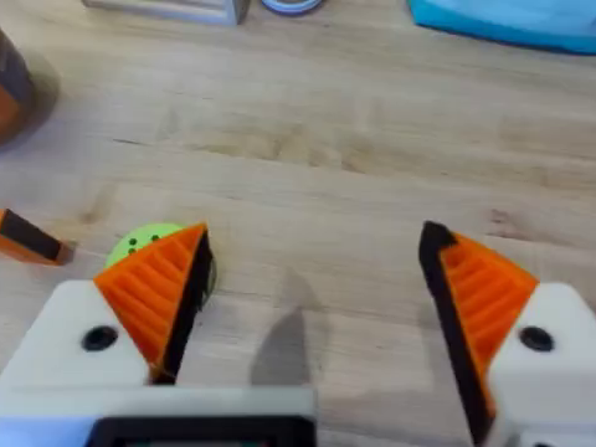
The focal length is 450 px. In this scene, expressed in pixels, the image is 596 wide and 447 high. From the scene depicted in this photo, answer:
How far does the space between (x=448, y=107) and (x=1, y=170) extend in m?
0.446

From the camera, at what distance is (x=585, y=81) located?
1.523ft

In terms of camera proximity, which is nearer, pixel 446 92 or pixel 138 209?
pixel 138 209

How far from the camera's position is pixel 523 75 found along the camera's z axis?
0.469 m

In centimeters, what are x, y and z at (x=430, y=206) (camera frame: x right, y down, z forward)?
(12.2, -1.6, 41.8)

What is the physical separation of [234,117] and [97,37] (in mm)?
190

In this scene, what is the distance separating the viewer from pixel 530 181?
424 millimetres

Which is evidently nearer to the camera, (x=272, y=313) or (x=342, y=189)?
(x=272, y=313)

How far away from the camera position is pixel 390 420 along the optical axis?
1.160 ft

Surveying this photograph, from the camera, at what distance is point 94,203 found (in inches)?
16.92

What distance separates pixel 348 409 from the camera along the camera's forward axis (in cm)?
35.8

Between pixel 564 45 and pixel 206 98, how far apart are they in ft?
1.236

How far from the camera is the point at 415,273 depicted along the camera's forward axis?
0.395m

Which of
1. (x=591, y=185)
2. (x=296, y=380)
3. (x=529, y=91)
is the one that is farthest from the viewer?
(x=529, y=91)

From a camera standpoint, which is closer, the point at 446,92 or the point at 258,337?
the point at 258,337

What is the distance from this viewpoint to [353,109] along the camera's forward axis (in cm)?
46.0

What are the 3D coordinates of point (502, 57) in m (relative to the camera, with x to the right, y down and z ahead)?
(0.218, -0.177, 0.478)

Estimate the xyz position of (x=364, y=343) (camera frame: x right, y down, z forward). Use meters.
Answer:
(0.055, 0.099, 0.376)

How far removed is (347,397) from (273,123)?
0.265m

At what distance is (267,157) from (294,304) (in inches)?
5.79

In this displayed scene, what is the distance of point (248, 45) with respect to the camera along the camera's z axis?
19.47 inches

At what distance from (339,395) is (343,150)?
22.3 cm

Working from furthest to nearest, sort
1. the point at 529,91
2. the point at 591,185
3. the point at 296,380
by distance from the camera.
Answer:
the point at 529,91, the point at 591,185, the point at 296,380
